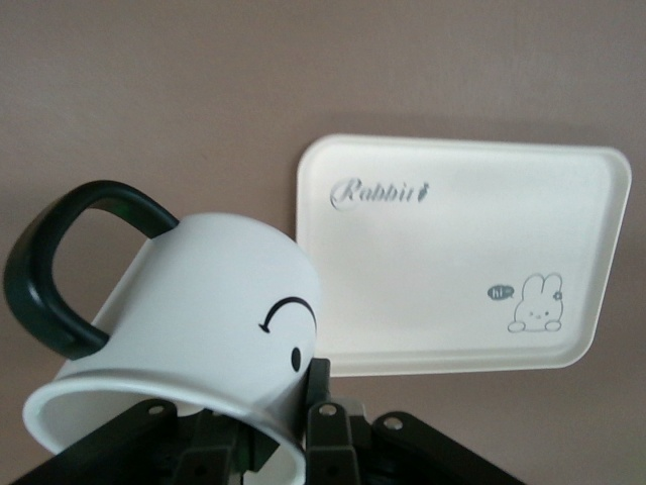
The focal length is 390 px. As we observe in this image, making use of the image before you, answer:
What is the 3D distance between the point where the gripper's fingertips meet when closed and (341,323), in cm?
20.7

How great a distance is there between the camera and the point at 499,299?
38.4cm

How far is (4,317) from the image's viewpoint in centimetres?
33.3

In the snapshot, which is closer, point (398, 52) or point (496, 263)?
point (398, 52)

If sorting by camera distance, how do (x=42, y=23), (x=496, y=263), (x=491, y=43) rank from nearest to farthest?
(x=42, y=23) → (x=491, y=43) → (x=496, y=263)

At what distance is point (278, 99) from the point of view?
316 mm

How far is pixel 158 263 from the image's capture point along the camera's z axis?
0.461ft

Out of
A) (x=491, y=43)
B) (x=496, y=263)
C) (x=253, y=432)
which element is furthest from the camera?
(x=496, y=263)

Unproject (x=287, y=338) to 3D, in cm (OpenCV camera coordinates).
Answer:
(-1.4, 3.3, 13.9)

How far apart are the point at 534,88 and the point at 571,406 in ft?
1.123

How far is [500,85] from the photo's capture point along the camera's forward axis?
1.093 feet

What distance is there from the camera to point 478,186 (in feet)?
1.154

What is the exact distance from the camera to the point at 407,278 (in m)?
0.366

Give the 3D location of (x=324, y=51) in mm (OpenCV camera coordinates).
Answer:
(-1, -156, 311)

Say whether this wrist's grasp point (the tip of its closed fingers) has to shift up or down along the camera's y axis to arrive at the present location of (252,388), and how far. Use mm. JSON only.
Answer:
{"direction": "up", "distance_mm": 19}

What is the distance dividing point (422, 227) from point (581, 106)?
0.583 ft

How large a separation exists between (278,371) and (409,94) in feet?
0.896

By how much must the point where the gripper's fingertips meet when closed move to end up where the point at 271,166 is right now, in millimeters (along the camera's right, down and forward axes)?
(-36, -130, 164)

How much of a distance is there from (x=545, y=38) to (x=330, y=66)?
0.607ft

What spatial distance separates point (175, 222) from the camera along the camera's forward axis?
0.154 meters

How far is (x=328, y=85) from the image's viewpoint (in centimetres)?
31.7

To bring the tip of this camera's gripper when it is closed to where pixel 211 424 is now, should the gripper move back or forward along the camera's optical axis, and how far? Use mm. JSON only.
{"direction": "back", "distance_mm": 55}

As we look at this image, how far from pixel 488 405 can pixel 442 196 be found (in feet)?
0.776

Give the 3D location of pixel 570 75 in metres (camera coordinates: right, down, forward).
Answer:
(0.213, -0.150, 0.338)

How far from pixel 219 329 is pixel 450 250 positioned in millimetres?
284

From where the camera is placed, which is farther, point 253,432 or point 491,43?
point 491,43

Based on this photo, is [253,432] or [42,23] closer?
[253,432]
